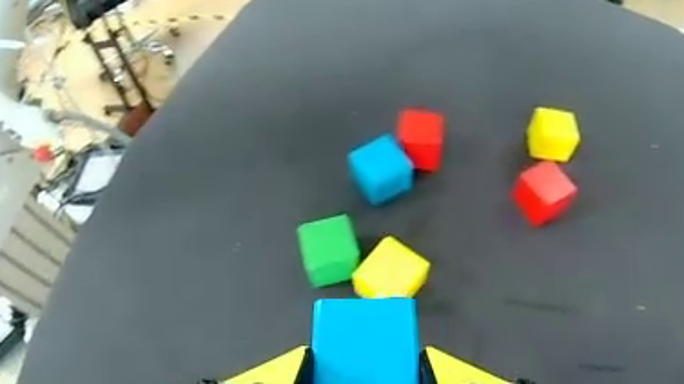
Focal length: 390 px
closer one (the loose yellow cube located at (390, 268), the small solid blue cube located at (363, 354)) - The small solid blue cube.
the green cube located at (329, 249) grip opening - 1.3 inches.
